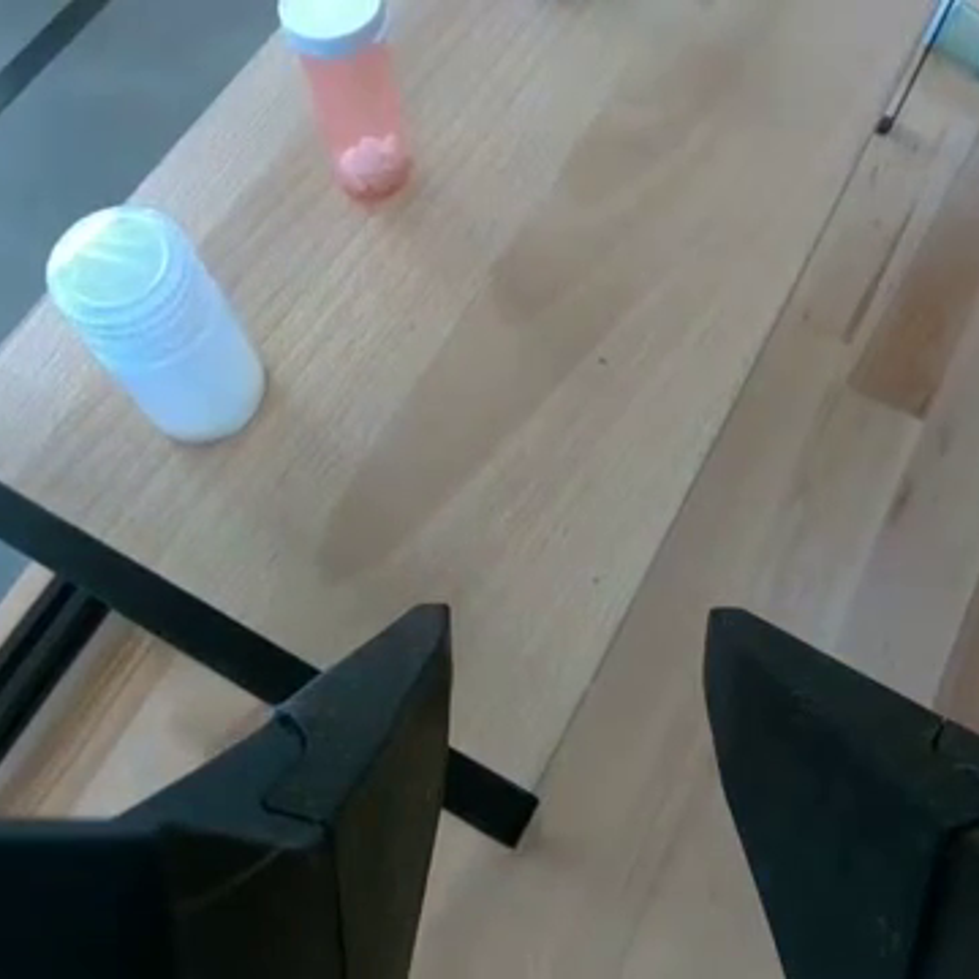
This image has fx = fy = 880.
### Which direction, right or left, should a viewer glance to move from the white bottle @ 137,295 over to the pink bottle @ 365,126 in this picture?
Right.

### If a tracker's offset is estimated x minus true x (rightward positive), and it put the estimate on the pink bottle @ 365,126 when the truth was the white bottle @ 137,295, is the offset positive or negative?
Positive.

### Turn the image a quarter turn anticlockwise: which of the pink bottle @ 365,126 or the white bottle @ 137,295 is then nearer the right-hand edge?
The white bottle.

